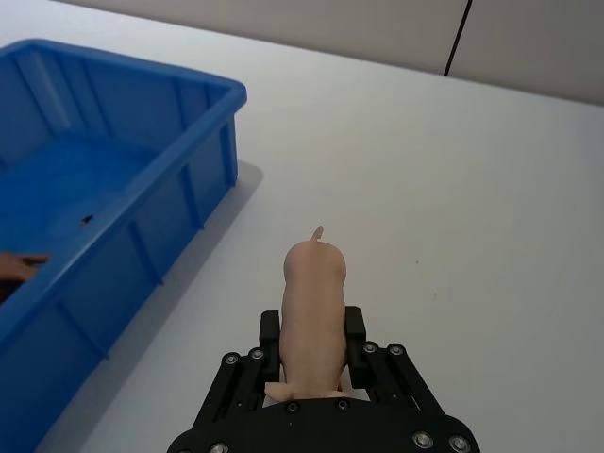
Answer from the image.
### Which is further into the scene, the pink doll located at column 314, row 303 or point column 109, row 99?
point column 109, row 99

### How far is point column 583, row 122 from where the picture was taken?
about 36.4 cm

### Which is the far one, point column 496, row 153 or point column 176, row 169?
point column 496, row 153

